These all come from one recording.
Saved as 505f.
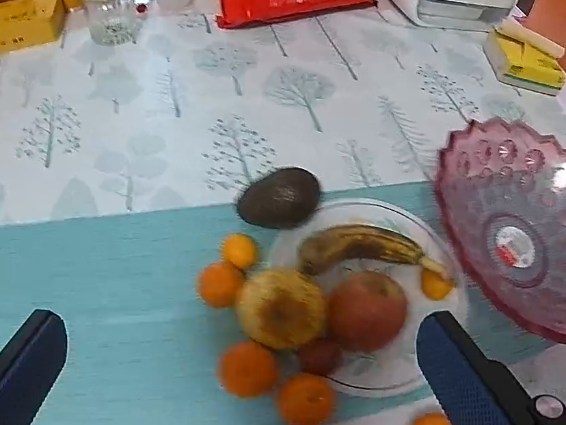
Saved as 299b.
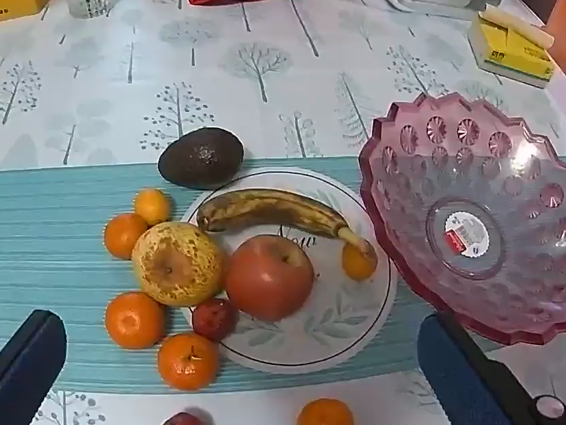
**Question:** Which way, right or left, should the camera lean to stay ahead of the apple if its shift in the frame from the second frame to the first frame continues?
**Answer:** Right.

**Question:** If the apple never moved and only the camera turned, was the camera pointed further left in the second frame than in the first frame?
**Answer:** No.

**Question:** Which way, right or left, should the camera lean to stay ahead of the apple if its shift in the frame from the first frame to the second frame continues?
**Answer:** Left.

